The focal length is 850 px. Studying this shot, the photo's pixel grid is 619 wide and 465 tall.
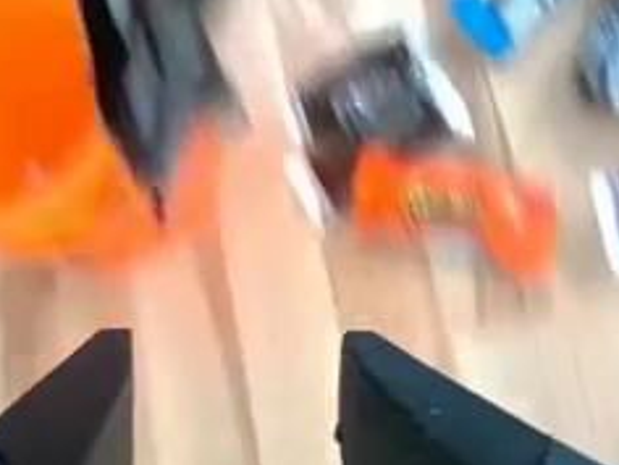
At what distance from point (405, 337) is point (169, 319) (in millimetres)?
108

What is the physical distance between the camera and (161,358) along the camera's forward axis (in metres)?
0.386

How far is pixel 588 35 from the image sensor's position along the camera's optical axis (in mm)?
378

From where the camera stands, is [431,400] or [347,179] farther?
[347,179]

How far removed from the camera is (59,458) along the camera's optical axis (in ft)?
0.229

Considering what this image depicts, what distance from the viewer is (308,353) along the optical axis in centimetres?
36.8

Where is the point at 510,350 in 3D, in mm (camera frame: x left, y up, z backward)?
(-76, -46, -346)

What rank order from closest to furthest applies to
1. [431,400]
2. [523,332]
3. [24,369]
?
[431,400]
[523,332]
[24,369]

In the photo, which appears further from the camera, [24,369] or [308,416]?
[24,369]

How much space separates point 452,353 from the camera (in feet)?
1.155

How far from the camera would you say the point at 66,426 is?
0.076m

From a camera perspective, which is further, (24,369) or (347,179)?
(24,369)

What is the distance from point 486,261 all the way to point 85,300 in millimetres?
187

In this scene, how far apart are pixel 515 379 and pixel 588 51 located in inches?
5.24

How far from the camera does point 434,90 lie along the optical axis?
379mm

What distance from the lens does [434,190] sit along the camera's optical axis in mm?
355

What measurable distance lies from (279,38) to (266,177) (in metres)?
0.074

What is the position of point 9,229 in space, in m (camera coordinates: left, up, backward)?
(0.111, 0.001, -0.302)

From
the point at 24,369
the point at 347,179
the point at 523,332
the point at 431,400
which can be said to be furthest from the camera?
the point at 24,369

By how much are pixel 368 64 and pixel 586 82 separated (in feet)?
0.289

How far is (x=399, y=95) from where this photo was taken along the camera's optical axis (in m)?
0.381

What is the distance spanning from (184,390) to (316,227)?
0.093 metres

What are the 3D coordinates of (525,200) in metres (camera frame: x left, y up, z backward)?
(-0.083, 0.012, -0.354)
